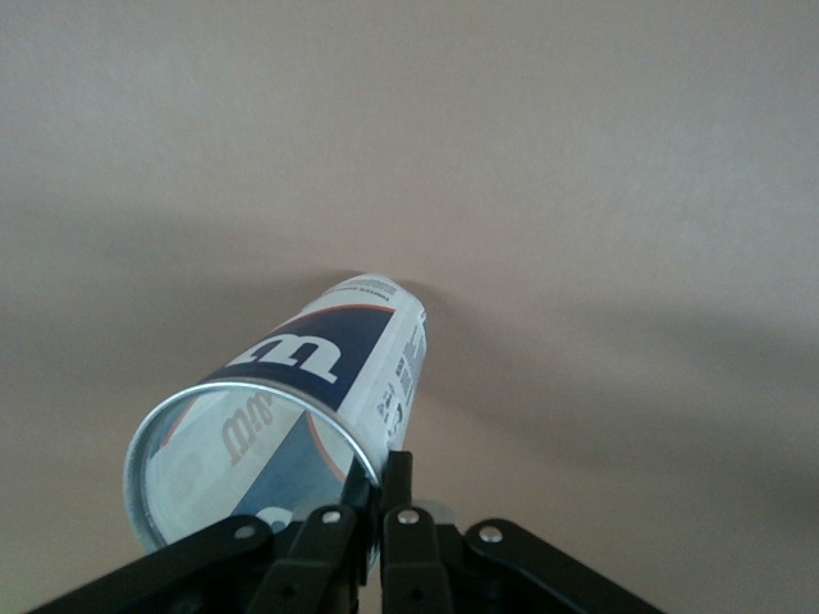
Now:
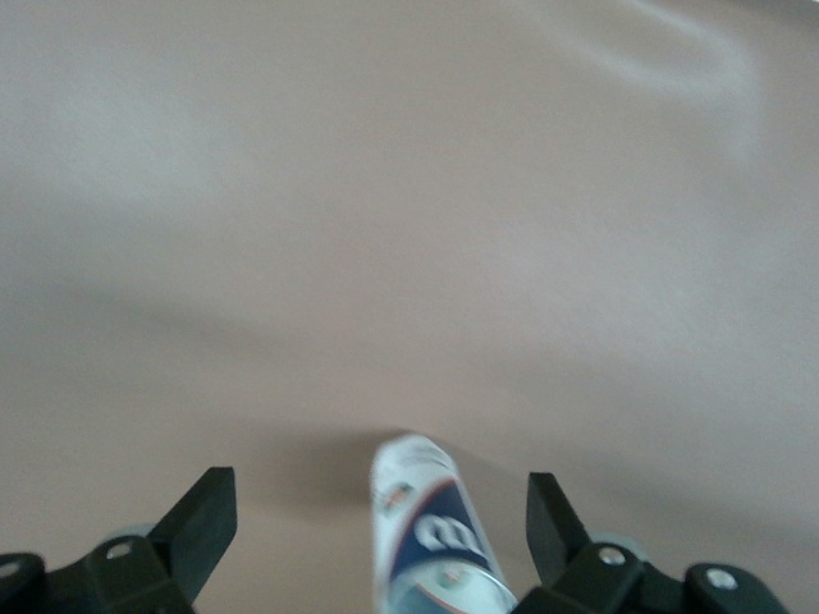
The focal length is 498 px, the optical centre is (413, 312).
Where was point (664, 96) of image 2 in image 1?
out of view
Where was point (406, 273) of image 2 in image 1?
[352, 45]
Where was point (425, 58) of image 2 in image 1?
out of view
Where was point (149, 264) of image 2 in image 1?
[23, 76]
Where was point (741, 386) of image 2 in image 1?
out of view
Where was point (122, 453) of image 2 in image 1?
[44, 324]
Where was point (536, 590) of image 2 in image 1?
on the gripper
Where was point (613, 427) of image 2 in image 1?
[668, 238]
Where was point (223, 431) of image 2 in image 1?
[154, 287]
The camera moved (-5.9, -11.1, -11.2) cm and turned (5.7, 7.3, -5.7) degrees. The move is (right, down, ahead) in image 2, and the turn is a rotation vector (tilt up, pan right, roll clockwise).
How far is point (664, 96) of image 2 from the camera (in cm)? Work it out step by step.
In image 1: out of view, so can't triangulate
Estimated depth ≈ 44.4 cm
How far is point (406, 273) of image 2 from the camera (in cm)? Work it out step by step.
In image 1: (352, 45)
Lens distortion: small
Without the rotation = (352, 45) rotated by (-5.7, -7.3, 5.7) degrees = (315, 94)
Parallax in y = 94 - 273 = -179 px
Pixels from centre = 94 - 312 = -218 px
Depth = (focal length * move down - pixels from centre * move ahead) / parallax = (498 * (-11.1) - (-218) * (-11.2)) / (-179) = (-5527.8 - 2441.6) / (-179) = -7969.4 / (-179) = 44.5 cm
